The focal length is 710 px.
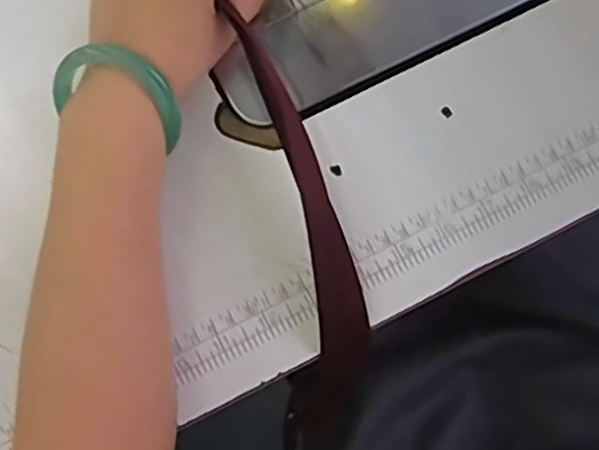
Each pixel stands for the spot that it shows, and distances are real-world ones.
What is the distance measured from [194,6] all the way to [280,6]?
6.4 cm

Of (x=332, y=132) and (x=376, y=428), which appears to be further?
(x=376, y=428)

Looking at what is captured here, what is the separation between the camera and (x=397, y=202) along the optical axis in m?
0.37

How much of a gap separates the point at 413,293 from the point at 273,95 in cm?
12.2

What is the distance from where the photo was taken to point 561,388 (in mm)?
510

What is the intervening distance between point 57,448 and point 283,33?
0.775ft

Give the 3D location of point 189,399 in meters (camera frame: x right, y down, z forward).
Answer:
(-0.054, 0.086, 0.356)

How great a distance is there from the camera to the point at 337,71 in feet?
1.27

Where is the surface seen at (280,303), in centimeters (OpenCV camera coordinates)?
(-1.0, 4.0, 36.5)

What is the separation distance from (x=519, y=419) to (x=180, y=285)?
28.4 centimetres

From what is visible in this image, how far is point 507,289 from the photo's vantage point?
1.704 feet

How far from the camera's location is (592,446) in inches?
19.73

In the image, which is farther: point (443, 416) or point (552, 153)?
point (443, 416)

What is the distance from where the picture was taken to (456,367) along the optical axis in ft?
1.71

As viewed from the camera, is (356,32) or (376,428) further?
(376,428)

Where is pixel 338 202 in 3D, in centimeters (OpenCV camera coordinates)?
(2.0, -1.2, 37.4)

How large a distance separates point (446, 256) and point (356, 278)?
50mm

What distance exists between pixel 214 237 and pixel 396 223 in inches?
3.72

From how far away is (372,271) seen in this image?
0.37 metres

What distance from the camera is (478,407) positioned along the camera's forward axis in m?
0.52

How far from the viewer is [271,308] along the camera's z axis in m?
0.36
